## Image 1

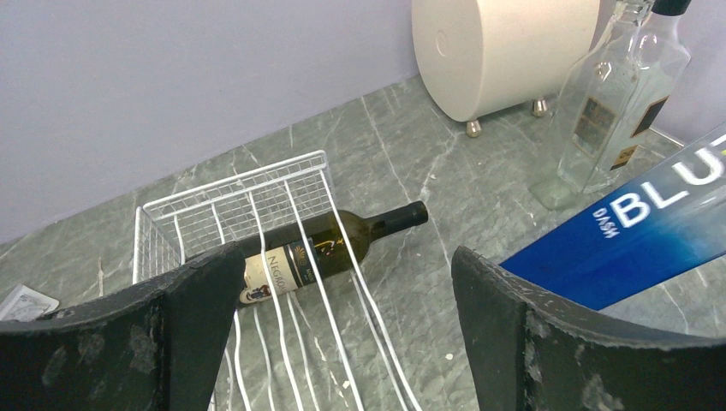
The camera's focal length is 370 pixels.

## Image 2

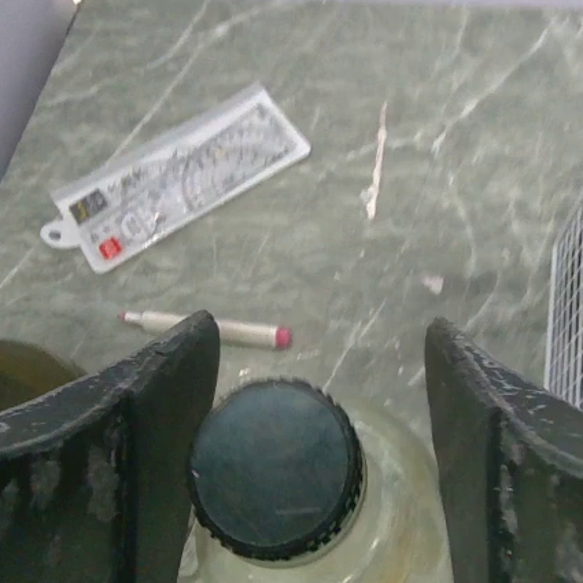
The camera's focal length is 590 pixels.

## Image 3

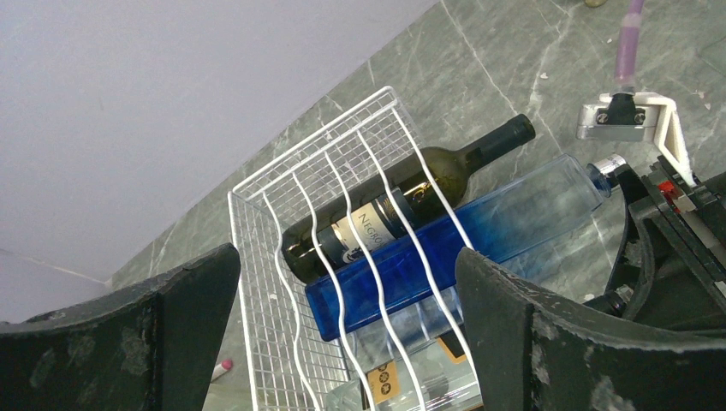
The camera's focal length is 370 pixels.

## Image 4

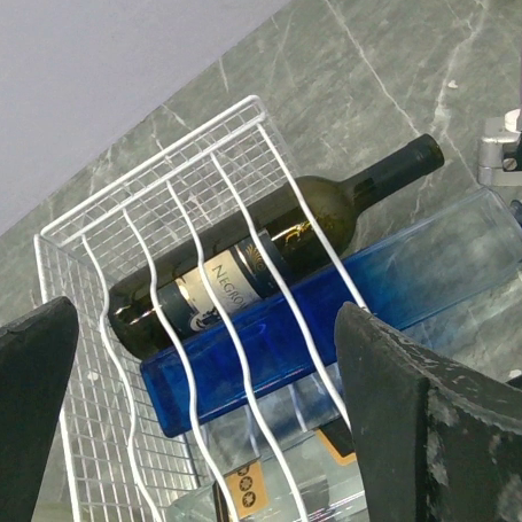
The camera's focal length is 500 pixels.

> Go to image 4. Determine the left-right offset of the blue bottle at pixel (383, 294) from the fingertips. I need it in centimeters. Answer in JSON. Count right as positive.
{"right_cm": 10.8}
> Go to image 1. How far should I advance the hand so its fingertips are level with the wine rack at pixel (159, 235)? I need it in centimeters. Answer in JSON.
{"answer_cm": 14.5}
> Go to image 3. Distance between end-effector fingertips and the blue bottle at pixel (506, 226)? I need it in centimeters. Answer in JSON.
{"answer_cm": 21.4}
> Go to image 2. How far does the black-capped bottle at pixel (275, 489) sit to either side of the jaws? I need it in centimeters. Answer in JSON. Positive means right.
{"right_cm": -0.6}
